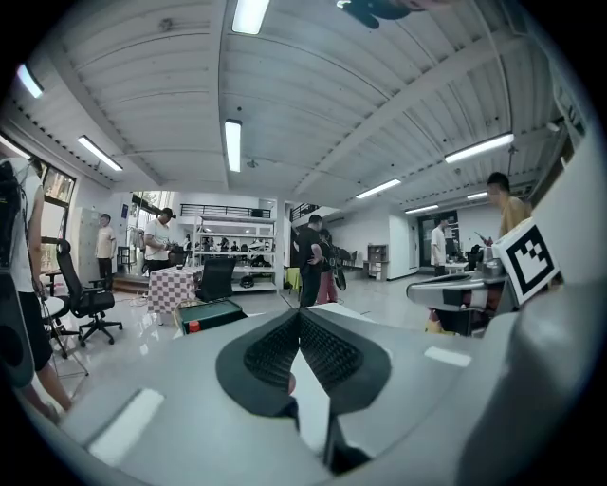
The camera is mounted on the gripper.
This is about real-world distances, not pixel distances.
* **Euclidean distance the spot at pixel 423,255 to the spot at pixel 172,255:** 9.0 m
* **the spot at pixel 223,266 observed depth:** 1.9 m
* **camera-to-spot at pixel 348,283 distance:** 4.5 m
* **3D distance between the spot at pixel 223,266 and the spot at pixel 348,283:** 3.9 m
